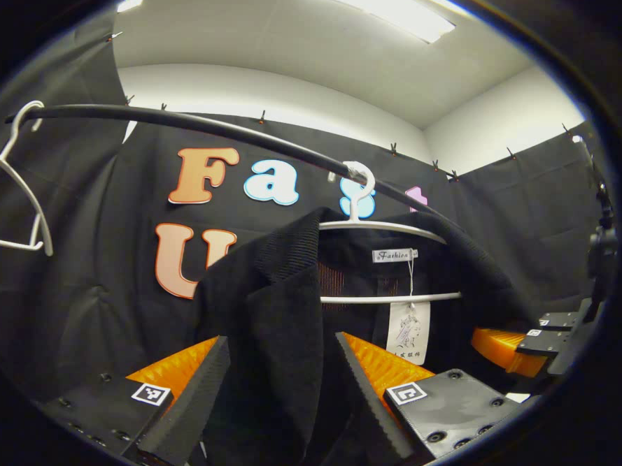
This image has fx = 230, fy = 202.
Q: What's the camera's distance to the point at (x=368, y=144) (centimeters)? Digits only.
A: 118.2
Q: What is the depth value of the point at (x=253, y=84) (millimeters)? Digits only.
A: 1503
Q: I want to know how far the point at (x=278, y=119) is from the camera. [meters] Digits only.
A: 1.124
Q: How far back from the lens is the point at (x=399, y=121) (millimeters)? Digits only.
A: 2150
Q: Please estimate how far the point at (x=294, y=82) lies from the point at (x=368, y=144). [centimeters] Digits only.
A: 125.2
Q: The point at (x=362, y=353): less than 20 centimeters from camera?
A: yes
